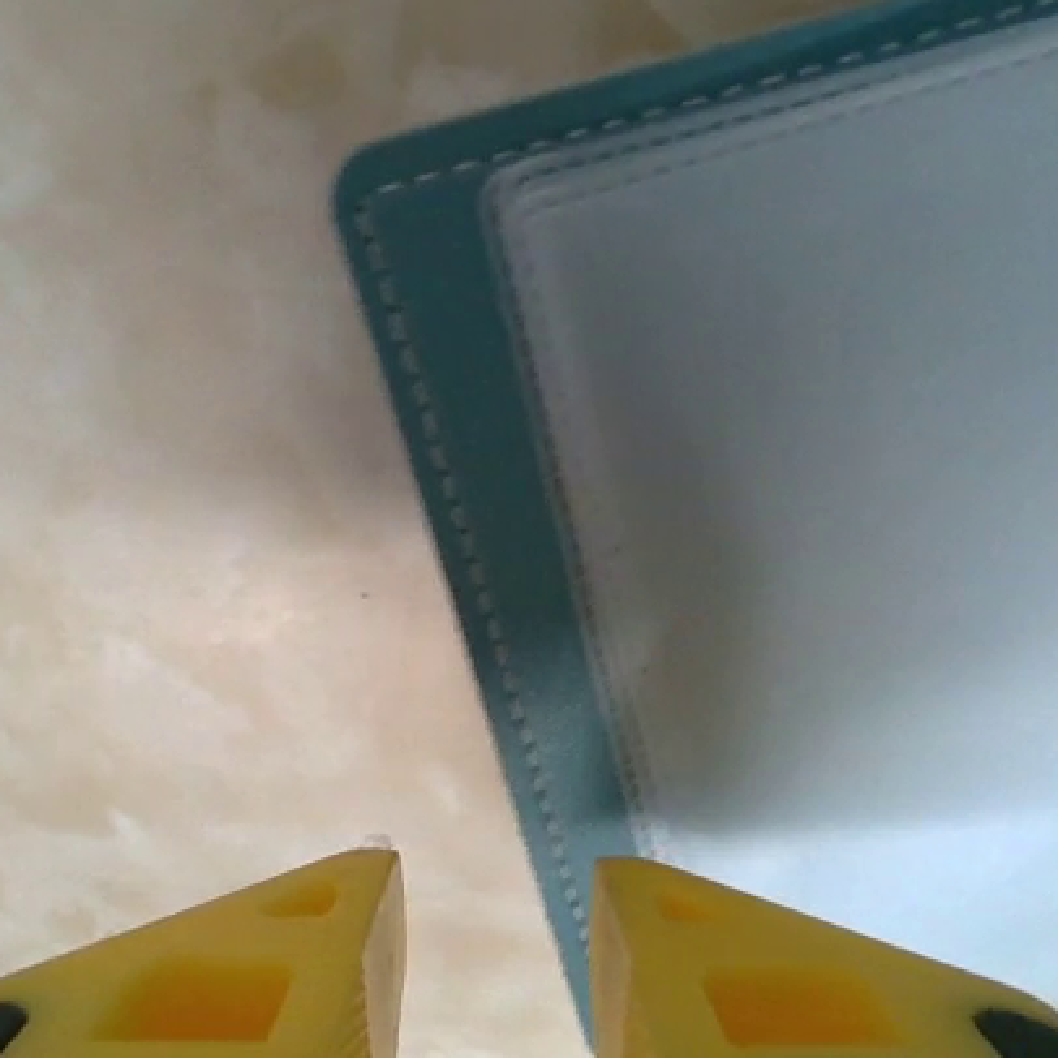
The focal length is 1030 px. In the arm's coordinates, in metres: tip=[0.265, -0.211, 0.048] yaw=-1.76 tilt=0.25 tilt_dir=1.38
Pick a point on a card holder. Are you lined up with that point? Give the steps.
Card holder: pixel (850, 366)
Spot straight below the gripper: (541, 773)
Offset right in the picture ≈ 0.026 m
Offset up in the picture ≈ 0.045 m
Picture right, in the arm's axes = (cos(yaw), sin(yaw)) = (cos(-1.76), sin(-1.76)) = (-0.188, -0.982)
Picture up, in the arm's axes = (-sin(yaw), cos(yaw)) = (0.982, -0.188)
Move = offset right × picture right + offset up × picture up = 0.026 × (-0.188, -0.982) + 0.045 × (0.982, -0.188) = (0.039, -0.034) m
Target = tip + move = (0.265, -0.211) + (0.039, -0.034) = (0.304, -0.245) m
Distance to move = √(0.039² + (-0.034)²) = 0.052 m
Lined up (within 0.02 m)? 0.052 ≥ 0.02, so no
